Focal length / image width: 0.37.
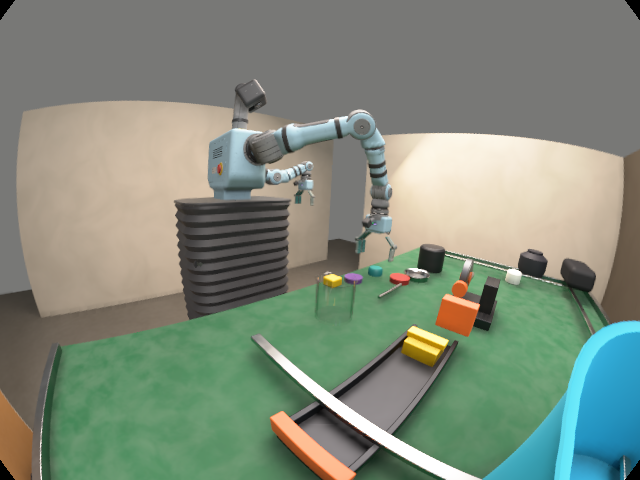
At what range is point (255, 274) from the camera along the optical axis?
0.83 metres

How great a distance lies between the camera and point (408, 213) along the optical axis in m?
2.09

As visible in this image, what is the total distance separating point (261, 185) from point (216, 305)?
460mm

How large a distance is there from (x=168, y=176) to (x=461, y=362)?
224.9cm

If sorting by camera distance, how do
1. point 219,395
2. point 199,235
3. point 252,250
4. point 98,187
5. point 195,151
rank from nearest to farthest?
point 219,395 → point 199,235 → point 252,250 → point 98,187 → point 195,151

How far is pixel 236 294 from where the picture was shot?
2.583 feet

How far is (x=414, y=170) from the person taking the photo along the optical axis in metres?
1.98

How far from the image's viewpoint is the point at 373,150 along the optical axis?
2.148 feet

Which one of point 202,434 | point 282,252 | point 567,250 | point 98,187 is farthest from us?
point 98,187

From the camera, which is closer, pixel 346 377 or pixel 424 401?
pixel 424 401

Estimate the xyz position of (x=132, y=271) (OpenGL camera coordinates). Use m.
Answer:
(-1.677, -0.282, -1.610)

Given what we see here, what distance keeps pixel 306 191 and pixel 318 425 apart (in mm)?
2735

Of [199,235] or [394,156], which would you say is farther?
[394,156]

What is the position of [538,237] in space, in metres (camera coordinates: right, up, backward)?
(1.667, 0.019, -1.233)

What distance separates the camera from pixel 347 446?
20.4cm

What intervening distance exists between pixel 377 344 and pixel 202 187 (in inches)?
81.56

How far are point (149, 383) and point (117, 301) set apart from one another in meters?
2.05

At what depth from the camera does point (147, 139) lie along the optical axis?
1.49 metres

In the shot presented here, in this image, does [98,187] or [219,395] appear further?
[98,187]

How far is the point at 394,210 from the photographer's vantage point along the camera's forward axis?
2.20m

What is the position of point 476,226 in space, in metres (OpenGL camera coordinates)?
(1.287, 0.111, -1.625)

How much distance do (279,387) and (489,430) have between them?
33.3cm

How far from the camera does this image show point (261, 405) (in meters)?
0.27
